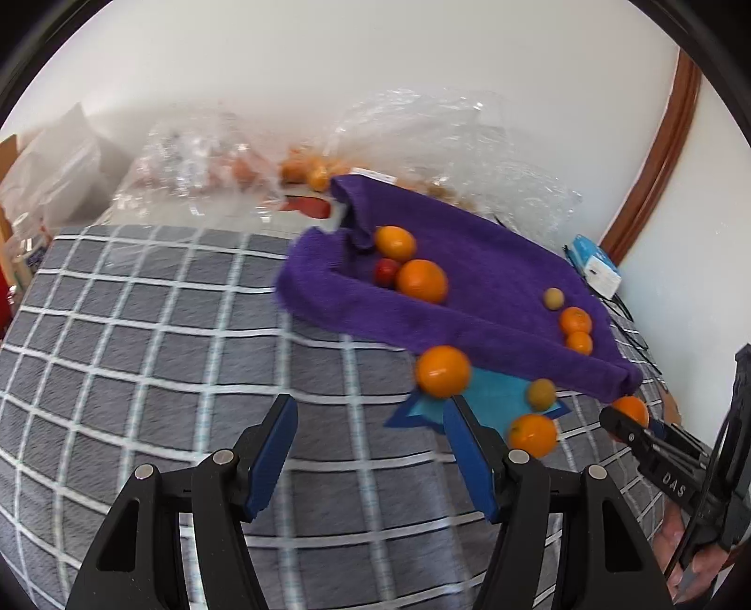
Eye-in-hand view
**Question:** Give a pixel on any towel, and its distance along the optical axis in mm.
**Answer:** x=493, y=291, 278 mm

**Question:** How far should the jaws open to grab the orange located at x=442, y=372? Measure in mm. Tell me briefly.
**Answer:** Somewhere near 35 mm.

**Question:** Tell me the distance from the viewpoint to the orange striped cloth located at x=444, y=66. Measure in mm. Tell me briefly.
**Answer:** This image doesn't seem to have an orange striped cloth in it.

